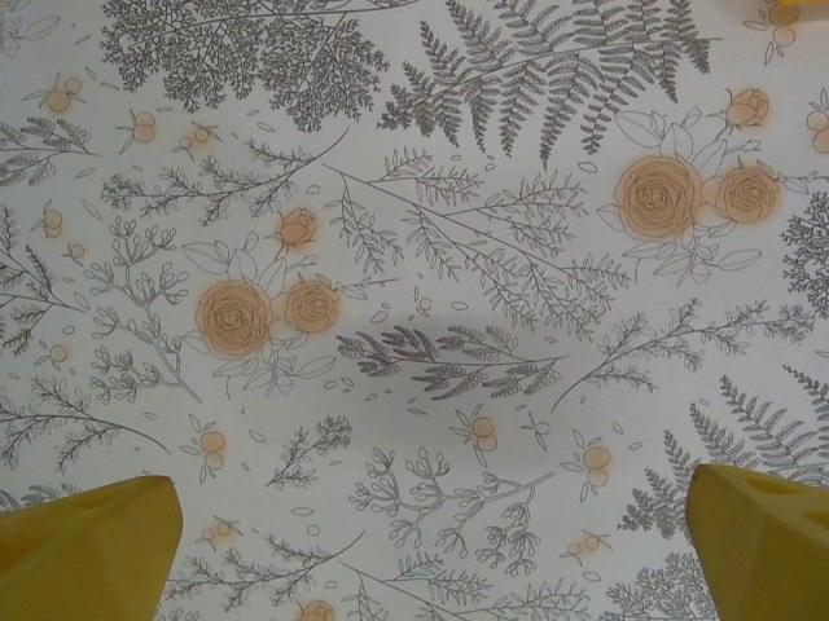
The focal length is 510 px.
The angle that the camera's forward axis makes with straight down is 5°.
